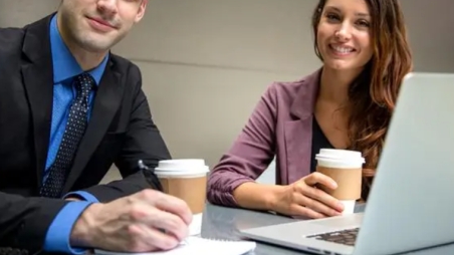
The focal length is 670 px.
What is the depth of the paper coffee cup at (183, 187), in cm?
108.5
